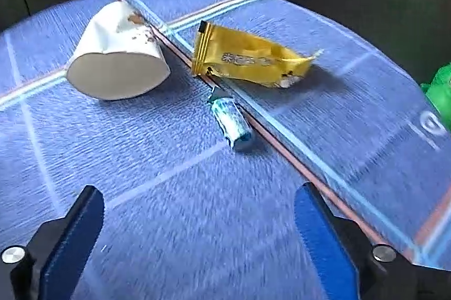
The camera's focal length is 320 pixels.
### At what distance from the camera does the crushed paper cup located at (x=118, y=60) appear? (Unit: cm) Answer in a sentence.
The range from the camera to the crushed paper cup located at (x=118, y=60) is 24.7 cm.

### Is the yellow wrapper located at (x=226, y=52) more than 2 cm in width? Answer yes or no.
Yes.

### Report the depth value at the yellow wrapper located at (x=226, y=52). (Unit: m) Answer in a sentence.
The yellow wrapper located at (x=226, y=52) is at a depth of 0.234 m.

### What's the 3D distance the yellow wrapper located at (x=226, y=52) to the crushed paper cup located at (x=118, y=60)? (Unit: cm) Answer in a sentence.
The distance of the yellow wrapper located at (x=226, y=52) from the crushed paper cup located at (x=118, y=60) is about 8.5 cm.

